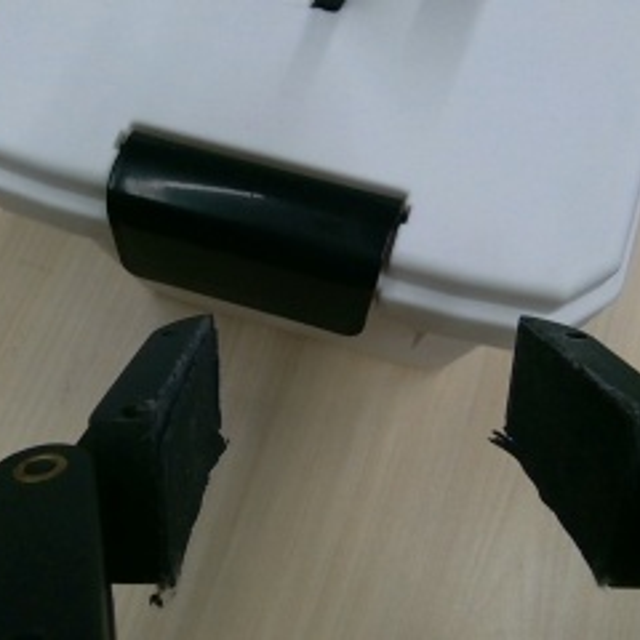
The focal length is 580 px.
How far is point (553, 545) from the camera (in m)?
0.251
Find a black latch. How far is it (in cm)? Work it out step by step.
Location: (262, 236)
Edge pixels: (107, 198), (381, 268)
Size in pixels = sqrt((381 - 107)^2 + (268 - 198)^2) = 283 px
Real size: about 6.6 cm
Distance = focal length * real size / size in pixels = 580 * 6.6 / 283 = 13.5 cm
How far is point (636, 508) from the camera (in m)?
0.072
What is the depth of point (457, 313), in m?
0.136
